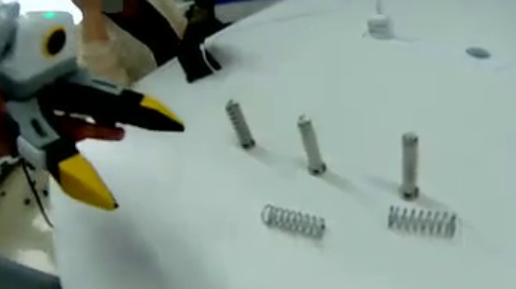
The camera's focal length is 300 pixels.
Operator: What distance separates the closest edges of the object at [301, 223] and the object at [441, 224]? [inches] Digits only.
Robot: 1.9
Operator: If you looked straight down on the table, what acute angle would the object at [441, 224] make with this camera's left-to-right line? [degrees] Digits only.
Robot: 28
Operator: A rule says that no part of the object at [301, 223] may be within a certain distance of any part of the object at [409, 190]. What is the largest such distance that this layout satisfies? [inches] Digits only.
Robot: 2.5
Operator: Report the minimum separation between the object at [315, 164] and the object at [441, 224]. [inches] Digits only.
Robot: 3.1
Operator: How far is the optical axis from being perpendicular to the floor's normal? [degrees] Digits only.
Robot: 35
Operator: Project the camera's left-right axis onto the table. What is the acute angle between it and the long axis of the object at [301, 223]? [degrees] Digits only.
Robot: 31
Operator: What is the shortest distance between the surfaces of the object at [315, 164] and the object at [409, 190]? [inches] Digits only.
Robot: 2.9
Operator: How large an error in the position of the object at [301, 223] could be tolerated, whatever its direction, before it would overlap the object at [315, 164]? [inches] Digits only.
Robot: 1.8
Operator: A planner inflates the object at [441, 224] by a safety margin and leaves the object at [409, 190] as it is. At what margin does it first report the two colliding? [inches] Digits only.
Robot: 0.4
